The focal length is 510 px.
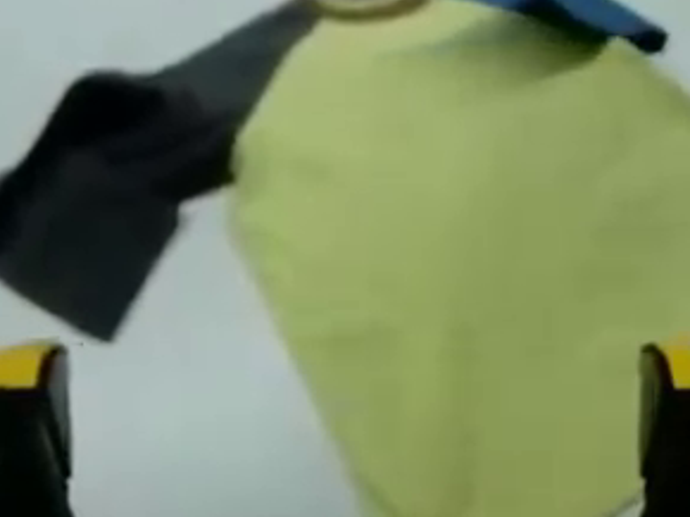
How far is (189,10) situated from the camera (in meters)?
0.41

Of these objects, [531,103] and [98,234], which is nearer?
[98,234]

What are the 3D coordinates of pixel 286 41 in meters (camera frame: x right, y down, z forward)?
(-0.046, -0.164, 0.360)

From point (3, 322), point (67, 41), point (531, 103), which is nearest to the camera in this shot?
point (3, 322)

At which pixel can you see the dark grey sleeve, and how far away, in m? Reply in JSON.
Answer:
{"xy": [105, 203], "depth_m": 0.254}

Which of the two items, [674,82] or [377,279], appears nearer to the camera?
[377,279]

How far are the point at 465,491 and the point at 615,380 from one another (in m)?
0.09

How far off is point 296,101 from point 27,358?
258 millimetres

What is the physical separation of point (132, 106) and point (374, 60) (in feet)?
0.57

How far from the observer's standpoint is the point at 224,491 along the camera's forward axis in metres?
0.18

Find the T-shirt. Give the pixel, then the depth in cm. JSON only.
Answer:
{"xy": [522, 234], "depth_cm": 25.7}

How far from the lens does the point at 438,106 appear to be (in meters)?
0.32

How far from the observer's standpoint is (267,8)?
403mm

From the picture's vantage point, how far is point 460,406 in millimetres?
206

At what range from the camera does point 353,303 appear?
0.778 feet

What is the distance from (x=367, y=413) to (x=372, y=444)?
14 mm

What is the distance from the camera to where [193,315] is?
232 mm

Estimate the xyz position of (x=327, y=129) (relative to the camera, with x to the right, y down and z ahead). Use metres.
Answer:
(-0.011, -0.078, 0.301)

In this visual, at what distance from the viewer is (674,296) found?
22.9 cm

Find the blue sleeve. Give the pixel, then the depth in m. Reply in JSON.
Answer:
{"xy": [569, 3], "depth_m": 0.411}
